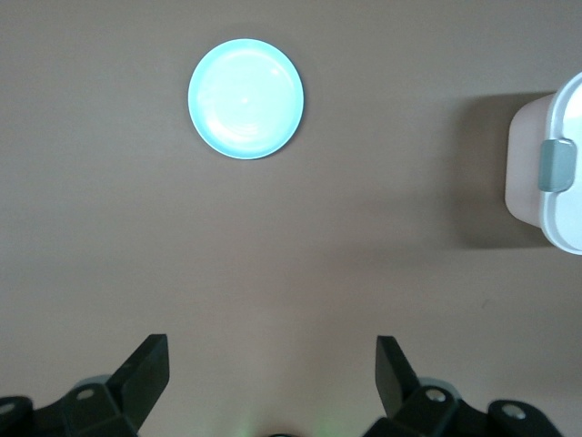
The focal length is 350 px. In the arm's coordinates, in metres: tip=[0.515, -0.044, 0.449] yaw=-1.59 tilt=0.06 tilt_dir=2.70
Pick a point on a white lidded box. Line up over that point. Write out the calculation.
White lidded box: pixel (546, 181)
Where the gripper would land: (294, 221)
Gap right in the picture ≈ 0.325 m
Gap up in the picture ≈ 0.066 m
Picture right, in the arm's axes = (cos(yaw), sin(yaw)) = (cos(-1.59), sin(-1.59)) = (-0.019, -1.000)
Picture up, in the arm's axes = (-sin(yaw), cos(yaw)) = (1.000, -0.019)
Move = gap right × picture right + gap up × picture up = 0.325 × (-0.019, -1.000) + 0.066 × (1.000, -0.019) = (0.060, -0.326) m
Goal = tip + move = (0.515, -0.044) + (0.060, -0.326) = (0.575, -0.370) m
Distance to move = √(0.060² + (-0.326)²) = 0.331 m
Lined up already (within 0.02 m)? 0.331 ≥ 0.02, so no
